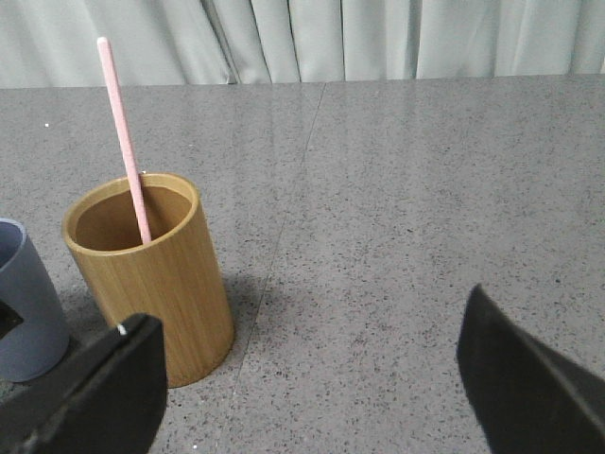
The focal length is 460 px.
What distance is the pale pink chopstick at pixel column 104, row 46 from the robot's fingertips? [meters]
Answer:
About 0.252 meters
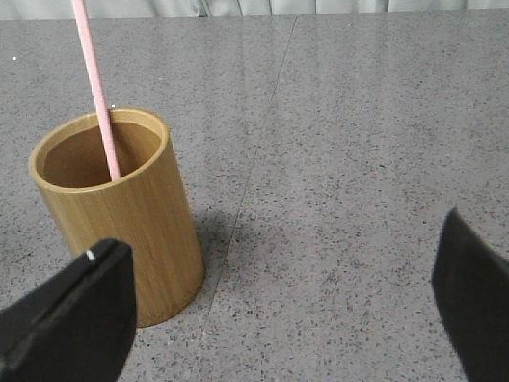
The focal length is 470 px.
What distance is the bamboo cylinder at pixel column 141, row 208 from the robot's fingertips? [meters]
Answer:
About 0.177 meters
